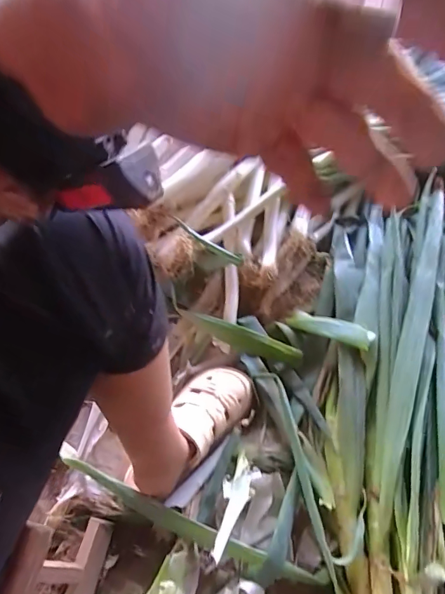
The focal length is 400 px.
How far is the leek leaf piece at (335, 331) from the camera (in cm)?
66.3
